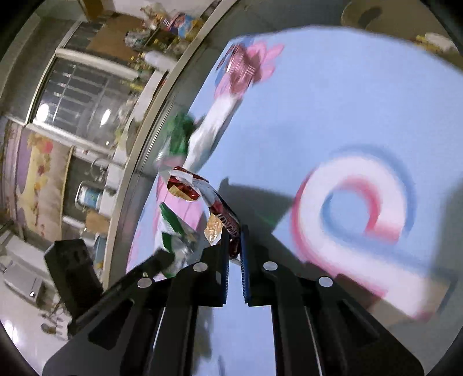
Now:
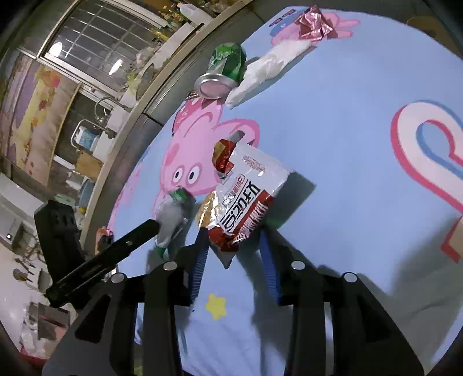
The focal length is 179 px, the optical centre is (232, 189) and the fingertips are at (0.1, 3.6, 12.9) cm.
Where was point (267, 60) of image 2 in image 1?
[201, 132]
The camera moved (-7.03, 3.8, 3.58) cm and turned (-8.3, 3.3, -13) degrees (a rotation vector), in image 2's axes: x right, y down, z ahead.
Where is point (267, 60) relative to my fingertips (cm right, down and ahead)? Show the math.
Same point in image 1: (201, 132)
Lens distortion: too large to triangulate
Depth by eye ≈ 16.0 cm
Right of the camera ≈ 3.9 cm
Down from the camera ≈ -14.6 cm
Offset = (right, down, depth) - fingertips = (3.9, -14.6, 16.0) - (0.1, 3.6, 12.9) = (3.8, -18.2, 3.1) cm
Between the fingers? no
